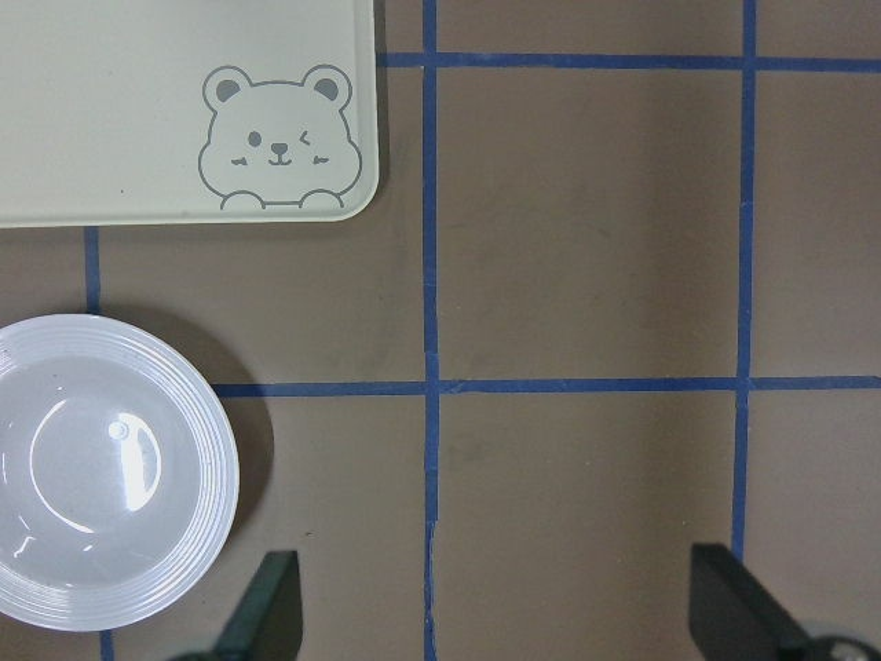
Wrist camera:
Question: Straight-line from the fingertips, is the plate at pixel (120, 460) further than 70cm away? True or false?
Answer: false

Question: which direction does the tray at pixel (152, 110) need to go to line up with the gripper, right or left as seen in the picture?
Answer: right

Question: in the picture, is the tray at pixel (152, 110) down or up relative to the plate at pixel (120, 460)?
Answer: up

